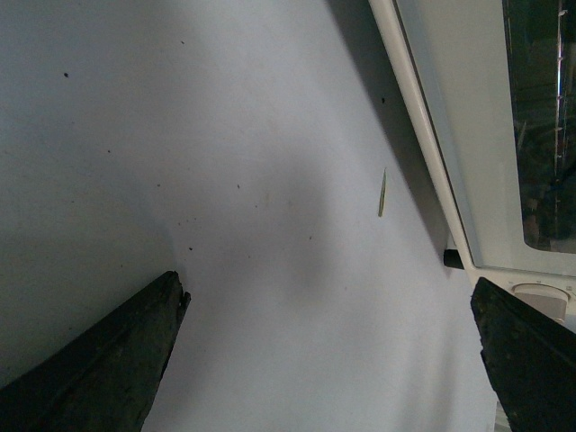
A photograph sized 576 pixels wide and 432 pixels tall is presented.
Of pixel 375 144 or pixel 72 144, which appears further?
pixel 375 144

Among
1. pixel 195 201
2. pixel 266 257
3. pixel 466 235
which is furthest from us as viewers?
pixel 466 235

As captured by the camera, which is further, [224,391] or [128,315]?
[224,391]

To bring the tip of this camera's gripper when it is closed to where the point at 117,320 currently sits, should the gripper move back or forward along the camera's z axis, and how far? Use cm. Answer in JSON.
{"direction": "back", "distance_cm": 2.7}

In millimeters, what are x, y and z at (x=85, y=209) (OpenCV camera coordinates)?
(-46, -3, 81)

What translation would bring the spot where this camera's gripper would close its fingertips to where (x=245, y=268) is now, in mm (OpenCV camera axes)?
(-25, -2, 23)

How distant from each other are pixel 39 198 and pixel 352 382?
0.602 feet

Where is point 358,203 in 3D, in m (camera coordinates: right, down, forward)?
(0.038, -0.009, 0.193)

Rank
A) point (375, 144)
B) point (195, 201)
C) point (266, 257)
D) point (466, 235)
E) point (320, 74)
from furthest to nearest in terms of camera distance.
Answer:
point (466, 235) → point (375, 144) → point (320, 74) → point (266, 257) → point (195, 201)

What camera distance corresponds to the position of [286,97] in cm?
13.7

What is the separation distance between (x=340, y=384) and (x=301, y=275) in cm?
7.7

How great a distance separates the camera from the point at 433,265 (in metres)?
0.334

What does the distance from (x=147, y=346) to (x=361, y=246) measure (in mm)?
141

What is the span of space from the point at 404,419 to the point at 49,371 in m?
0.291

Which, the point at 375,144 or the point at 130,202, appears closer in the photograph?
the point at 130,202

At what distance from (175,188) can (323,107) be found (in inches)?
3.36

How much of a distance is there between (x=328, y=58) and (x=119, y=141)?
0.107 meters

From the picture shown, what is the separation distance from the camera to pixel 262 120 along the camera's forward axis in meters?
0.126

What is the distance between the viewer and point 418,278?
0.977 ft

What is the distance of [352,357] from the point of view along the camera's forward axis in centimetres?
20.1

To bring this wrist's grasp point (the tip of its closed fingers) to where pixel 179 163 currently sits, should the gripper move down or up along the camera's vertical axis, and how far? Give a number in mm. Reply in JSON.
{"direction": "up", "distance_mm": 35}

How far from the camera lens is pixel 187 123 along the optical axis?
101 millimetres

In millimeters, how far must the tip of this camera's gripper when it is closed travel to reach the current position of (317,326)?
72

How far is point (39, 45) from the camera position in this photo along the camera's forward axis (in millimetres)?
72

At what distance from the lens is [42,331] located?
0.250 ft

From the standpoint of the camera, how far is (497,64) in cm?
15.0

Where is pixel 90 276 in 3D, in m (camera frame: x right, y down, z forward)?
(-0.046, 0.013, 0.083)
